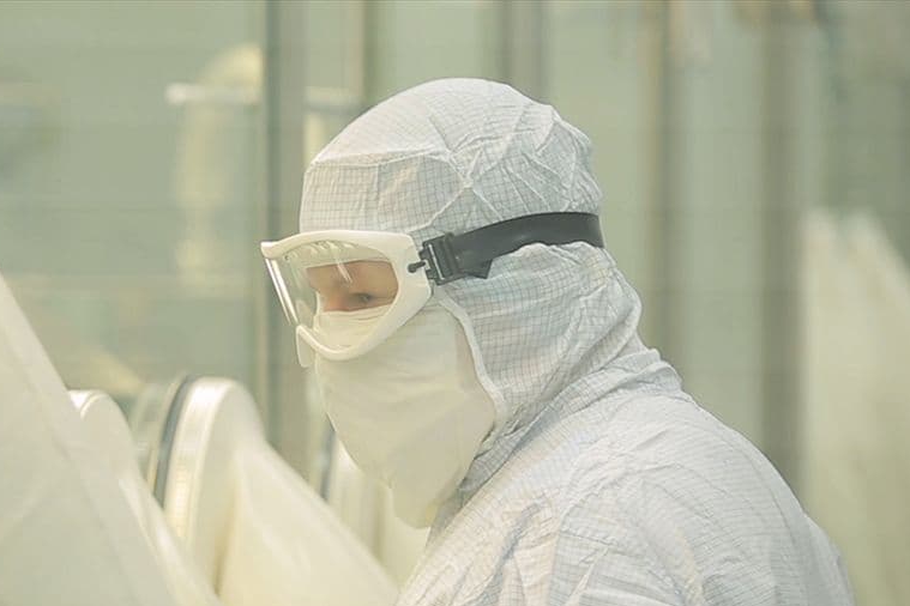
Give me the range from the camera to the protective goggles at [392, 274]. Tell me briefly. I'd say 1.56 m.
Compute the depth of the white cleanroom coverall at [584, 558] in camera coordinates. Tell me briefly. It's roughly 1.42 m from the lens.
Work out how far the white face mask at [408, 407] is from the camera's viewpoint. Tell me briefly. The camera is 1.57 m from the white face mask at [408, 407].
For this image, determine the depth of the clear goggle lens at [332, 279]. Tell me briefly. Somewhere near 1.58 m.
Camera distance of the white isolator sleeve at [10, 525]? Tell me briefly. Estimated at 1.50 m.
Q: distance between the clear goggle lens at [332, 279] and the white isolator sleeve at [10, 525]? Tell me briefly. Roughly 0.25 m in a straight line.
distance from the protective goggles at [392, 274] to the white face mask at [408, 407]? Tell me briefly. That's roughly 0.08 m.
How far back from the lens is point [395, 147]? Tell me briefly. Estimated at 1.54 m.
